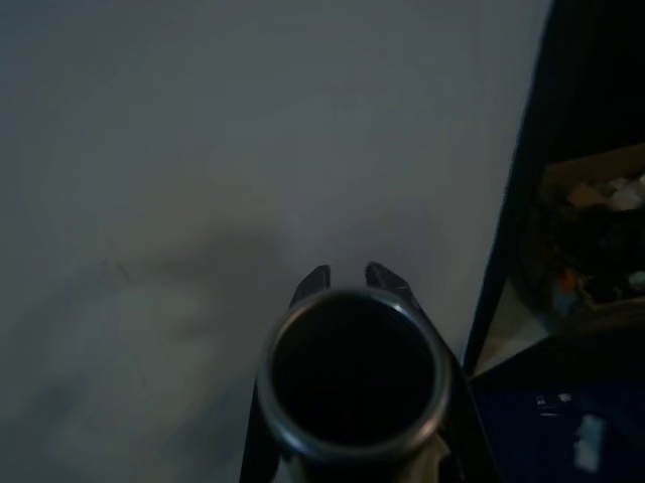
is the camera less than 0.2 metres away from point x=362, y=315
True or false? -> true
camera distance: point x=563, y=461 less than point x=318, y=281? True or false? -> false
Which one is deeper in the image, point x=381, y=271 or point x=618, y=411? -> point x=618, y=411
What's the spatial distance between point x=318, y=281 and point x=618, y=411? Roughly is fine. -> roughly 0.61 metres
